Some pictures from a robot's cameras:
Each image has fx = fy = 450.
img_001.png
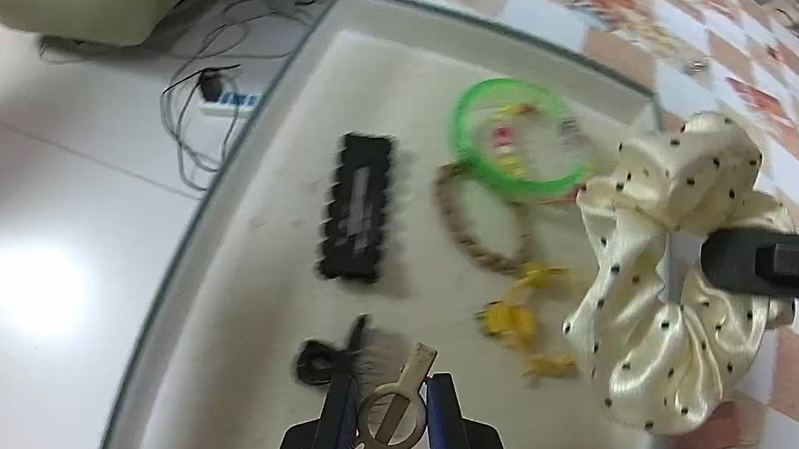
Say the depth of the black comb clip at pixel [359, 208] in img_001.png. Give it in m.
roughly 0.206 m

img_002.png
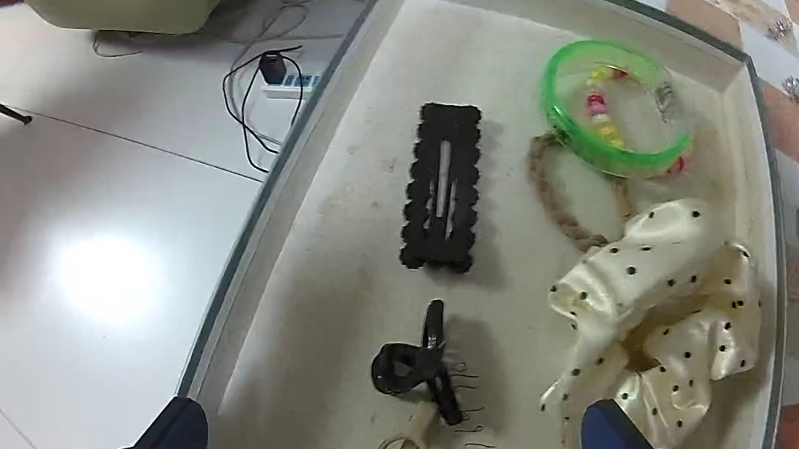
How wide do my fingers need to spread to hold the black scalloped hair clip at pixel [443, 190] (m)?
roughly 0.029 m

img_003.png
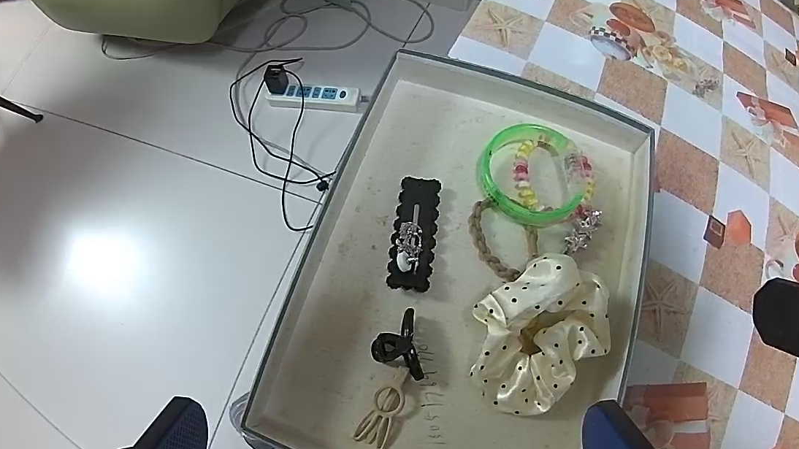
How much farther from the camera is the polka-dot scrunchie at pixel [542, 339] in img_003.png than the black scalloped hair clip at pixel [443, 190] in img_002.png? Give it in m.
0.073 m

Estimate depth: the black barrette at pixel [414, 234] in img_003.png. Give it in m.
roughly 0.294 m

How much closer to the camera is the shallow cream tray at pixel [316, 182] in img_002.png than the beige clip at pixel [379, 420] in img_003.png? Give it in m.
0.073 m

